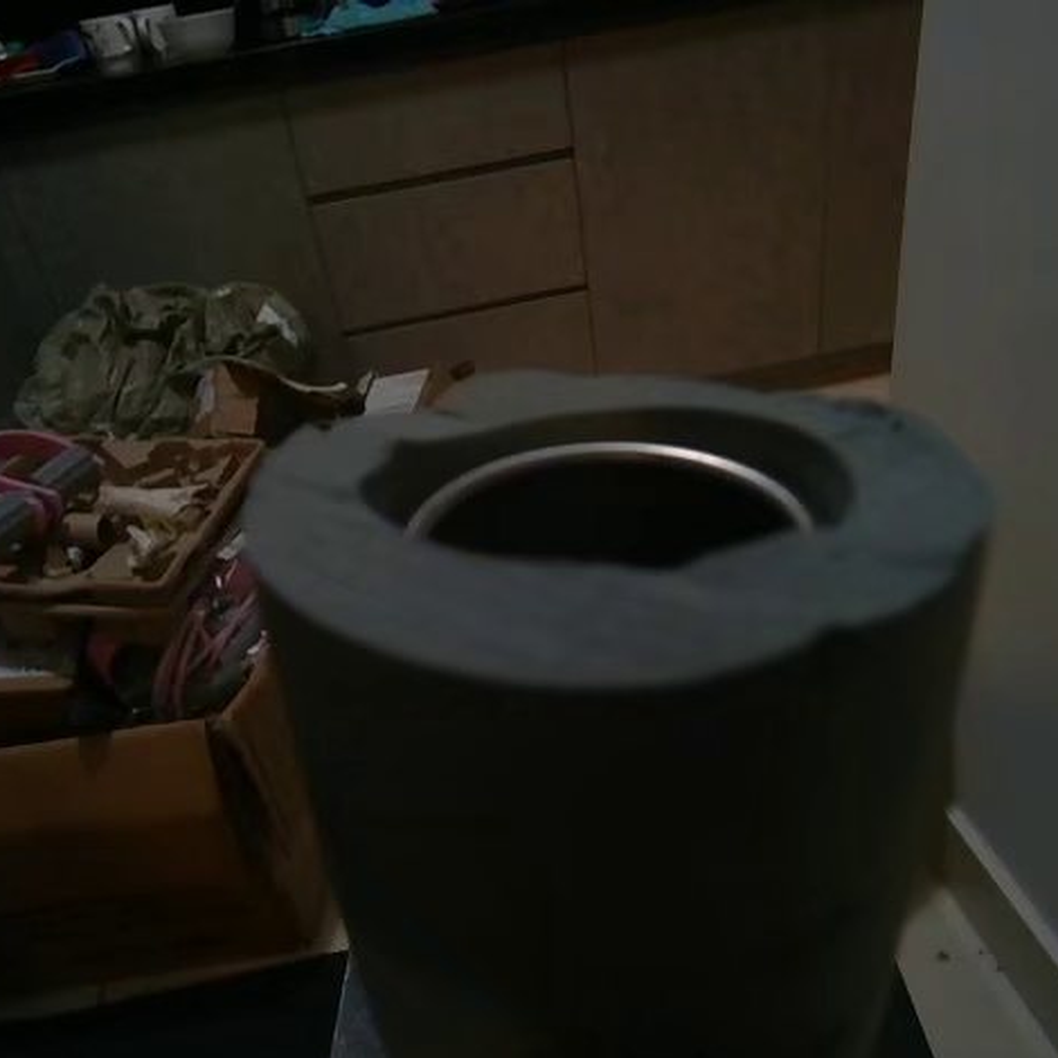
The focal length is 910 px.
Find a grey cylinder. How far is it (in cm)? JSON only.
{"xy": [617, 698], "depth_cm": 5.2}
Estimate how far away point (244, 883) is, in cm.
83.5
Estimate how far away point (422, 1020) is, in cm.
7.0
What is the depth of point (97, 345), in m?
1.225
